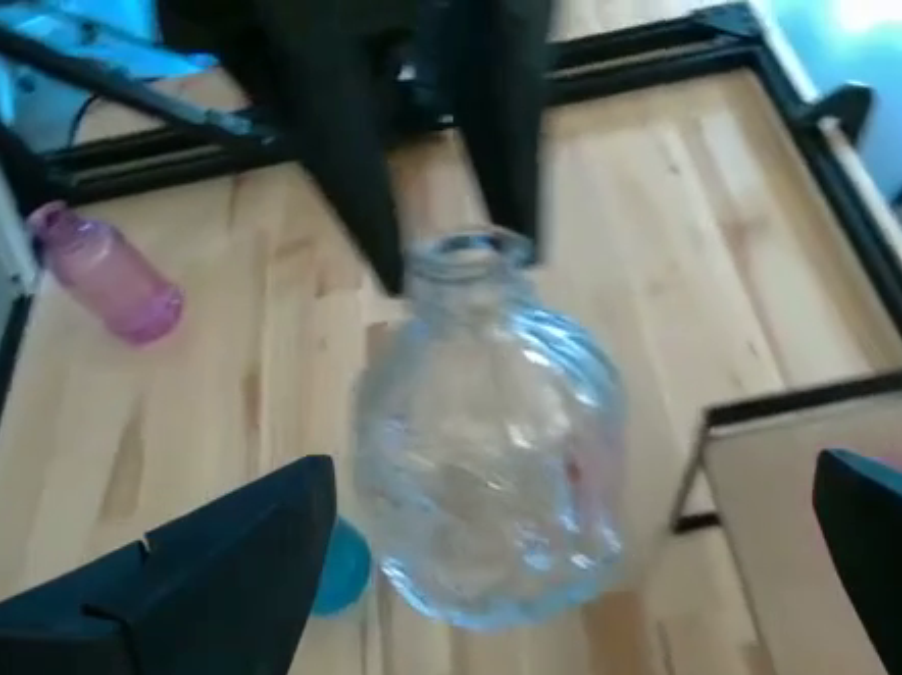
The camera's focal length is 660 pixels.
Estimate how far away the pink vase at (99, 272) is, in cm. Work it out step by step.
Actual size ≈ 6.1 cm
Endpoints: (74, 299), (128, 243)
Apparent size = √((128 − 74)² + (299 − 243)²) = 78 px
Depth = focal length × actual size ÷ apparent size = 660 × 6.1 ÷ 78 = 51.6 cm
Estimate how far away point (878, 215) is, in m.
0.540
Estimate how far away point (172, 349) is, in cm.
56.9
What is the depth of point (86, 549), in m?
0.484
